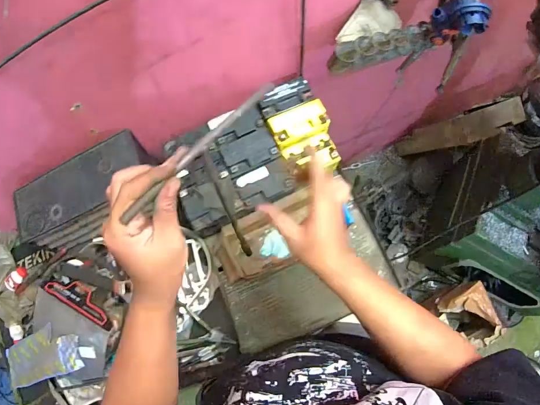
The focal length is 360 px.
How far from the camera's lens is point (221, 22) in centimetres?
53.6

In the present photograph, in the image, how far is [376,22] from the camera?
0.605 meters

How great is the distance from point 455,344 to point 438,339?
0.027 m

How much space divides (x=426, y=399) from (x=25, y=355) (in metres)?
0.852

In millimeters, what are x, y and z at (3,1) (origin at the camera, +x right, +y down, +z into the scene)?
(-300, -231, 271)

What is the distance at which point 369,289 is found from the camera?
16.09 inches

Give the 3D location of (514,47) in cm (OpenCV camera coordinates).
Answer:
(139.4, -85.9, 151.9)

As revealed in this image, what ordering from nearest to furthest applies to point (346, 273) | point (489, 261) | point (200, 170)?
point (346, 273) < point (200, 170) < point (489, 261)

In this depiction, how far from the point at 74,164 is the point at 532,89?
1.952 m

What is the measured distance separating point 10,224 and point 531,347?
2228 mm

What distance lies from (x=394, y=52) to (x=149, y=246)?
53.2 centimetres

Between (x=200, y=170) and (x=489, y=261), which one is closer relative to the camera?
(x=200, y=170)

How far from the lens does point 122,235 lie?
0.928ft

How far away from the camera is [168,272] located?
1.007 ft

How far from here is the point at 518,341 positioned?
1394 mm

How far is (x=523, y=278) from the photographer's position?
3.269ft

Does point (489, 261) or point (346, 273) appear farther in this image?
point (489, 261)

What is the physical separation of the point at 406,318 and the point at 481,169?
0.934m

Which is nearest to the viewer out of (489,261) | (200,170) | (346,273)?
(346,273)

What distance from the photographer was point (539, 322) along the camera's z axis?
1.337 meters

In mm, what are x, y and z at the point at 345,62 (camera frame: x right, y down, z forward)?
(128, -232, 553)

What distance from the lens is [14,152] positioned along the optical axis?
0.560m
